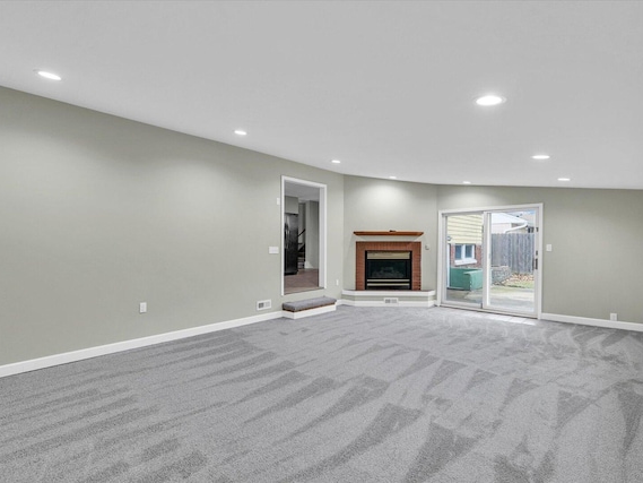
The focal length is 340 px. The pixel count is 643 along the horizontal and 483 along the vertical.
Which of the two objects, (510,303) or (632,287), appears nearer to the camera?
(632,287)

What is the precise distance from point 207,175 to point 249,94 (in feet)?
6.43

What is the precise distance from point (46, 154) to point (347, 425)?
3639 mm

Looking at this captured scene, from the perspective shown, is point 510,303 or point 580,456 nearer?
point 580,456

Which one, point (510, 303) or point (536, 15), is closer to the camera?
point (536, 15)

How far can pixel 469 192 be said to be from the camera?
676 cm

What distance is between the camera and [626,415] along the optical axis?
2.59 metres

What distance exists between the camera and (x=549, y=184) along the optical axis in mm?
5809

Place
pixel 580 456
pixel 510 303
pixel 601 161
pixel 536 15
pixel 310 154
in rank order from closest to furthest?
pixel 536 15 → pixel 580 456 → pixel 601 161 → pixel 310 154 → pixel 510 303

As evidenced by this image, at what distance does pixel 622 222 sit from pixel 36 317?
25.3ft

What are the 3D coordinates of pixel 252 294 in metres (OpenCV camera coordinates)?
(-1.04, 0.80, 5.17)

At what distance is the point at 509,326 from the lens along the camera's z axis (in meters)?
5.39

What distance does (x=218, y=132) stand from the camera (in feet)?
13.8

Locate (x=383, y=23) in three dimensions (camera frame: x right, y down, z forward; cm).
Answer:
(32, -114, 181)

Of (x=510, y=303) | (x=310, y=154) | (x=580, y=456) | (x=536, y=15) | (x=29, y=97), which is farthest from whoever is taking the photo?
(x=510, y=303)

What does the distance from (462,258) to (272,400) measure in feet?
18.7

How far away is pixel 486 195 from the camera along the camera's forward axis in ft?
21.6

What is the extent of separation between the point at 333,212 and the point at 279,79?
4.12 metres

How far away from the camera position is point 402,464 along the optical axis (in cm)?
197

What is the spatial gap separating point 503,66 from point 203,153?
142 inches

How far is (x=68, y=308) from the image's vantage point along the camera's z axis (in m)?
3.40

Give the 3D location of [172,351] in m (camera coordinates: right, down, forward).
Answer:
(-1.67, 1.22, 3.82)

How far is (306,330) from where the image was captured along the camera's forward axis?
189 inches
